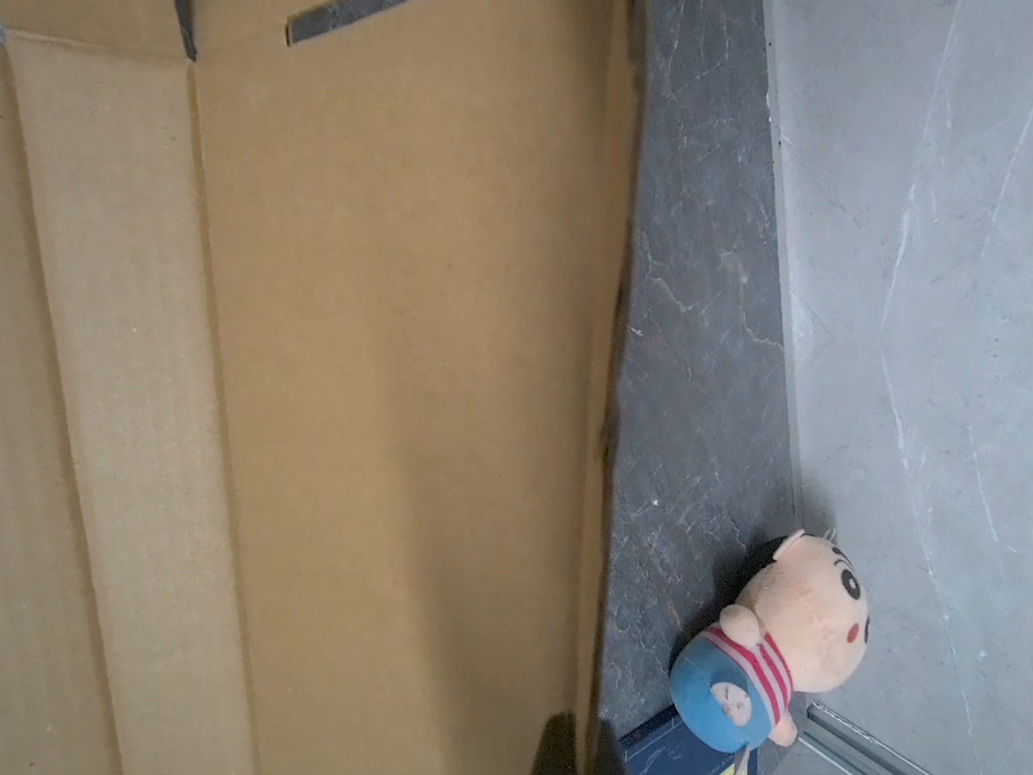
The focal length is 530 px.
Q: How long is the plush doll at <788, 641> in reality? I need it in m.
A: 0.157 m.
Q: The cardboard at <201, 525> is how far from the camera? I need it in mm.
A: 189 mm.
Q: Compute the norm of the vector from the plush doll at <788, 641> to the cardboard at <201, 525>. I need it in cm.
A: 35.6 cm.
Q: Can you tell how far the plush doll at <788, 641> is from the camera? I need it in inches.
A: 14.9 in.
